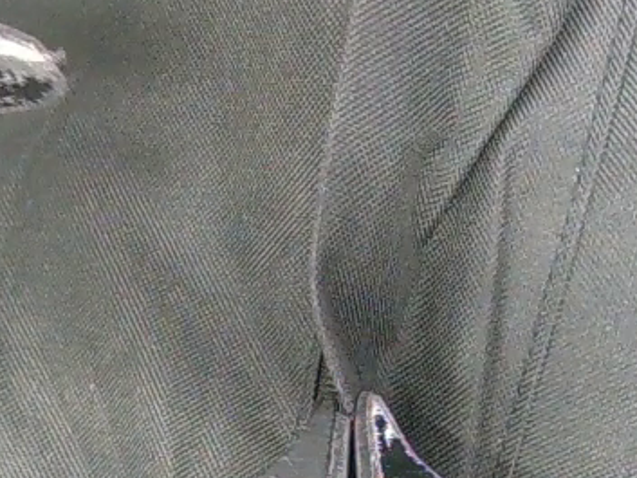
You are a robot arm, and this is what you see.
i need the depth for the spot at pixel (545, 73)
145 millimetres
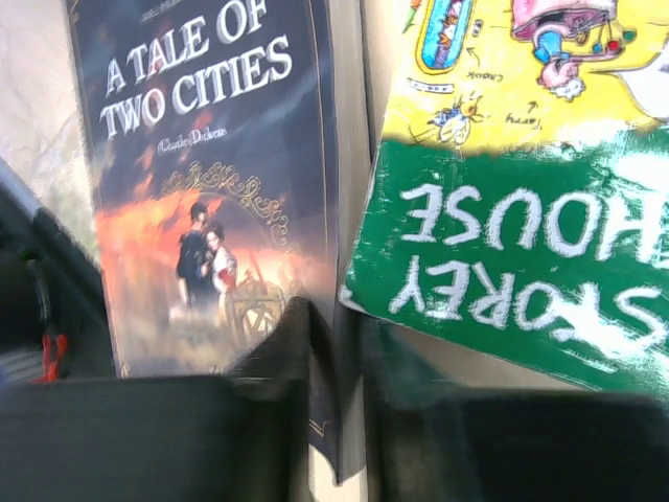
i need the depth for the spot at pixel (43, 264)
247 millimetres
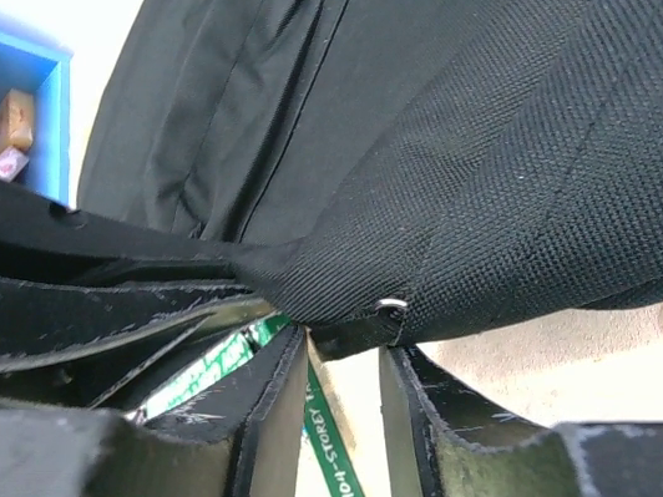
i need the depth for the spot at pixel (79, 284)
130 millimetres
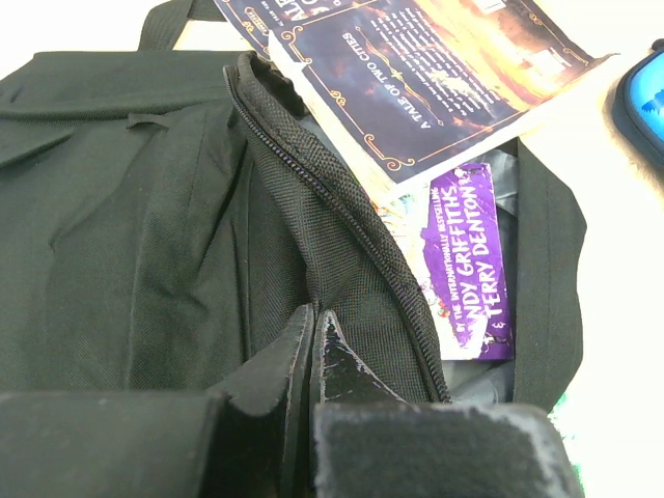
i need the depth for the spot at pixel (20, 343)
241 millimetres
